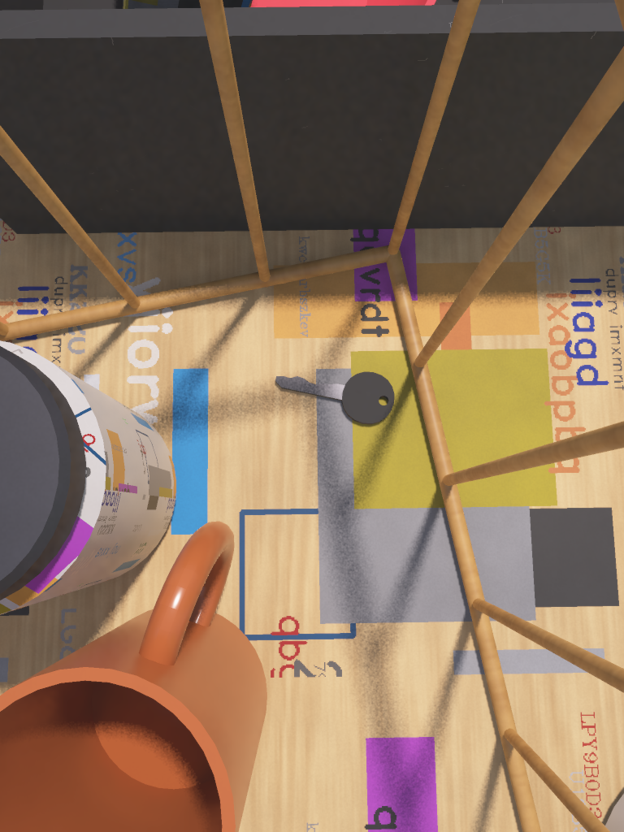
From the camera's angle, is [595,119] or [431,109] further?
[431,109]

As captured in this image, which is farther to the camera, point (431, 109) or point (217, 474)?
point (217, 474)

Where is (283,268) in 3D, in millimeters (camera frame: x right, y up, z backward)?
(-12, 61, -284)

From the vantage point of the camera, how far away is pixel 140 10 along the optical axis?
0.175 meters

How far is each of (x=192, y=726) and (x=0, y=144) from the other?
0.460 feet

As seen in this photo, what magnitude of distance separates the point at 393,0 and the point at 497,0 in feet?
0.165

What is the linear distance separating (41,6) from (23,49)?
0.513 ft

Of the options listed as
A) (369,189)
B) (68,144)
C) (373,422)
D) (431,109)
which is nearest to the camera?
(431,109)

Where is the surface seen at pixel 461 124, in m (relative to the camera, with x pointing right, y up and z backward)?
(0.047, 0.091, -0.215)

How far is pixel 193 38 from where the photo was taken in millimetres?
175

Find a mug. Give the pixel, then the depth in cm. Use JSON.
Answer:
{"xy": [128, 736], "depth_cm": 26.1}

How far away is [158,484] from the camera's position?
24.0cm

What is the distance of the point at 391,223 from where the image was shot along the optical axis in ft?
0.940

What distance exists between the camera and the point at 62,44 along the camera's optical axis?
0.176 meters

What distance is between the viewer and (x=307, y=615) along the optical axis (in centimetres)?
27.1

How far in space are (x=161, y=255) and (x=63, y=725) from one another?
0.601 feet

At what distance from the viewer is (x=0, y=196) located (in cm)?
25.8

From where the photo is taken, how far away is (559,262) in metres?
0.292
